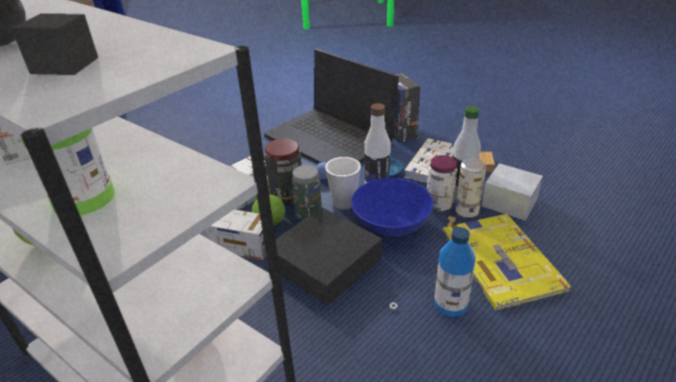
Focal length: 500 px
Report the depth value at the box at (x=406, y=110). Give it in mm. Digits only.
1371

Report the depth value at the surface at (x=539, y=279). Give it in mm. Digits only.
961

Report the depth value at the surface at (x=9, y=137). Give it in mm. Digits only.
552

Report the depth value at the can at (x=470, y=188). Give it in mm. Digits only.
1086

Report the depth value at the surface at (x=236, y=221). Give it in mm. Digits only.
1047

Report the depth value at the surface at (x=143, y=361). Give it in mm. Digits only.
518

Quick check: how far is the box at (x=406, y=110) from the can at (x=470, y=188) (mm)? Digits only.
372

